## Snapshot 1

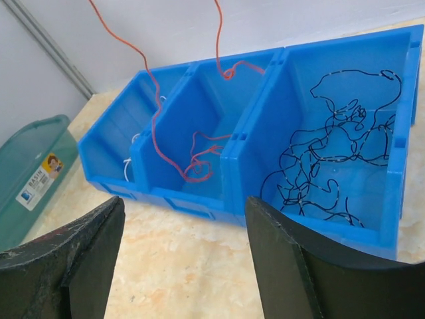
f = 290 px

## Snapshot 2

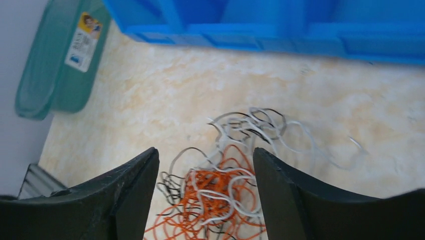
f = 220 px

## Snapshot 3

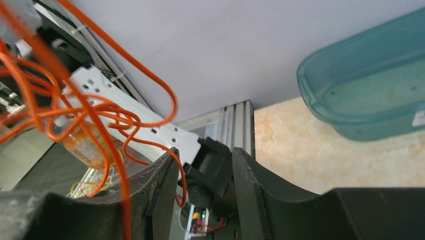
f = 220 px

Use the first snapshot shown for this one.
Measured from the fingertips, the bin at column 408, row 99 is 23.1 cm away.
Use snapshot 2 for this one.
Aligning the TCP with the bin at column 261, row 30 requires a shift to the right.
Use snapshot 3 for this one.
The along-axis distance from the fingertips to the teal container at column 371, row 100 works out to 22.7 cm.
